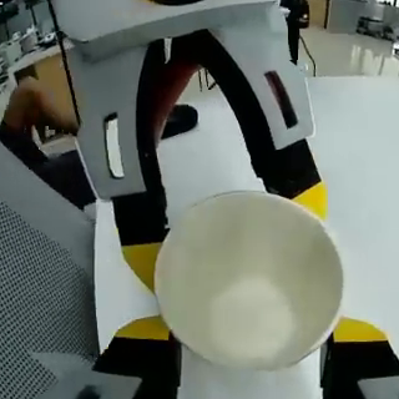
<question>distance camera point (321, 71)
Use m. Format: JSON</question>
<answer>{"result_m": 2.239}</answer>
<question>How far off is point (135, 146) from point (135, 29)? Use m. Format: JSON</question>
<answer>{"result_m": 0.049}</answer>
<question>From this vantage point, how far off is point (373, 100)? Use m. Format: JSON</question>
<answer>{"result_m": 0.416}</answer>
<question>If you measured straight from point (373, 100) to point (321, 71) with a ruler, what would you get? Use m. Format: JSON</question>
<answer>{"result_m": 2.300}</answer>
